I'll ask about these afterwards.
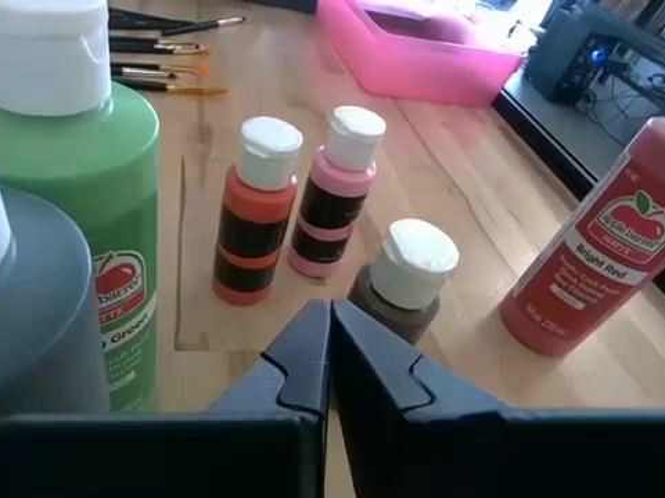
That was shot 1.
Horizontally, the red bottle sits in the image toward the right.
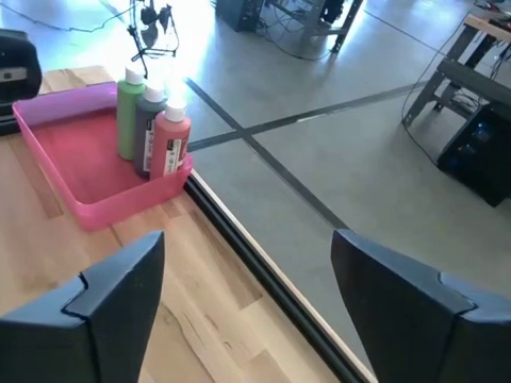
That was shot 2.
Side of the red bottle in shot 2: left.
